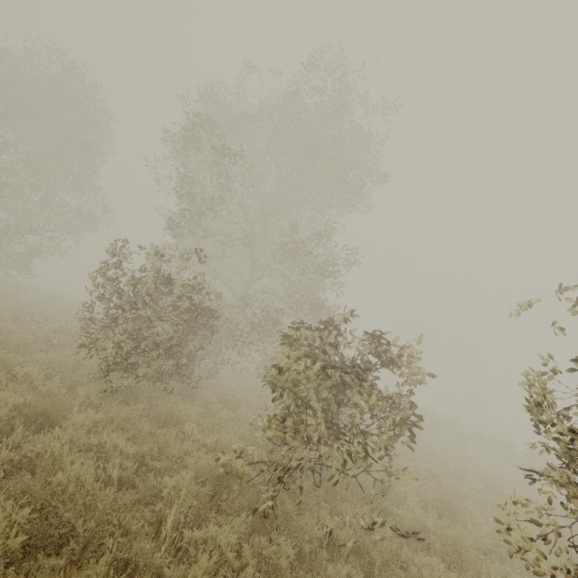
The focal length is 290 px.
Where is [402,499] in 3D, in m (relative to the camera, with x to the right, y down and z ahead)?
(2.61, 4.85, 6.65)

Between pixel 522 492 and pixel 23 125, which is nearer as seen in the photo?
pixel 522 492

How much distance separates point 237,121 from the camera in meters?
14.4

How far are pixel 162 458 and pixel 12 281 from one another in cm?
2807

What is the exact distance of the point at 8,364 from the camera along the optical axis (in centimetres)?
642

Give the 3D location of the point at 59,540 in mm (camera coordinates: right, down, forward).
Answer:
(-2405, 2631, 3023)

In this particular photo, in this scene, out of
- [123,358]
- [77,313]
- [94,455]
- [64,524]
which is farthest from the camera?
[77,313]

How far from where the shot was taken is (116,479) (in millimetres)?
4074

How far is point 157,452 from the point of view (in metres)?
5.22

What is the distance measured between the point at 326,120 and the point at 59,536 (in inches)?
704

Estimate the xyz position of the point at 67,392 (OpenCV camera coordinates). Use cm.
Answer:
(-543, 253, 708)

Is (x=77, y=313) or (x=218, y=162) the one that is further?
(x=218, y=162)

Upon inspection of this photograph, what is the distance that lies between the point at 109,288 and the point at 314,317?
9322 mm

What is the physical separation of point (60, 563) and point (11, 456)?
171cm

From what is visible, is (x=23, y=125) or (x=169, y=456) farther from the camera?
(x=23, y=125)

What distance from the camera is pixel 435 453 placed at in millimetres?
12914

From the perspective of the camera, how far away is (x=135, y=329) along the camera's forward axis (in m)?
7.38

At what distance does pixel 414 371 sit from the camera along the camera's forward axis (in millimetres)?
5398

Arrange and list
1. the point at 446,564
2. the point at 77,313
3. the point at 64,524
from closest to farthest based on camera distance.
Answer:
1. the point at 64,524
2. the point at 446,564
3. the point at 77,313

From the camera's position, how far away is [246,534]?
410cm
